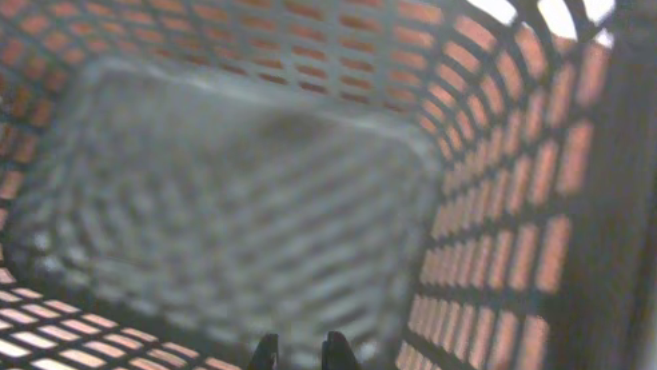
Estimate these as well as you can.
<question>Which of the spot at pixel [211, 227] or the spot at pixel [405, 22] is the shorter distance from the camera?</question>
<answer>The spot at pixel [405, 22]</answer>
<question>Give the depth of the spot at pixel [504, 176] relative to the camera.</question>
<answer>22.4 cm</answer>
<question>What depth would a depth sensor at the camera report for the spot at pixel [330, 126]?</question>
<answer>38.2 cm</answer>
<question>what's the real distance the spot at pixel [211, 227] to the spot at pixel [22, 167]</question>
<answer>18.1 cm</answer>
<question>What's the depth to the spot at pixel [22, 167]?</question>
<answer>37.4 cm</answer>
